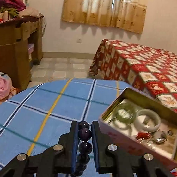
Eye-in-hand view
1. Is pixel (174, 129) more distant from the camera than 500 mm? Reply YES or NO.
NO
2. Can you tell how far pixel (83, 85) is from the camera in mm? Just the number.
367
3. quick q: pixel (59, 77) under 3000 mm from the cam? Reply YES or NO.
YES
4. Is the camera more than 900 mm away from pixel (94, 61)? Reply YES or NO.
YES
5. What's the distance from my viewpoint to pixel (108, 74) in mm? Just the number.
1075
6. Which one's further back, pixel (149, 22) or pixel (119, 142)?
pixel (149, 22)
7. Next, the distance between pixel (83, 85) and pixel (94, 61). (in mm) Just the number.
1147
